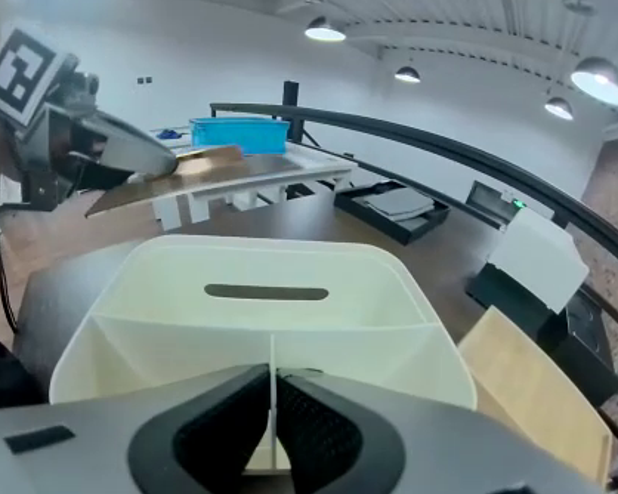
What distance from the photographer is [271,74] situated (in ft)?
11.815

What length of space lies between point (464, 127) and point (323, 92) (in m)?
3.212

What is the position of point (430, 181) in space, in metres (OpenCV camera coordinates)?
(2.899, -1.545, 4.987)

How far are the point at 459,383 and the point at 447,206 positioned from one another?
67.3 cm

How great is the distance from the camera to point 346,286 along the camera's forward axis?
20.5cm

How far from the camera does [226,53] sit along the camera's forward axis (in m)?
2.930

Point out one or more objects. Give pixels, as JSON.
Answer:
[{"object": "slot handle", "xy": [265, 293]}]

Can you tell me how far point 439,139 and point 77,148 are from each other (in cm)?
107.4

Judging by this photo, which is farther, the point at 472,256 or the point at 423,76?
the point at 423,76

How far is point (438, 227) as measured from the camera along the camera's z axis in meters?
0.608

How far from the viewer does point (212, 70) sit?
296.1 centimetres

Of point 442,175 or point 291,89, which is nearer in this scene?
point 291,89

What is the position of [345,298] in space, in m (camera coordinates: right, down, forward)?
(0.035, 0.048, 0.208)

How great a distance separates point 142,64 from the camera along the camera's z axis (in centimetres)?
225.0

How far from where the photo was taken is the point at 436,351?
0.424 feet

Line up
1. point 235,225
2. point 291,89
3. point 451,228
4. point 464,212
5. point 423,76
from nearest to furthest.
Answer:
point 235,225, point 451,228, point 464,212, point 291,89, point 423,76

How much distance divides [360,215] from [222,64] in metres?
4.172

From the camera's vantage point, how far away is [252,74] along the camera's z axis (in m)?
3.404
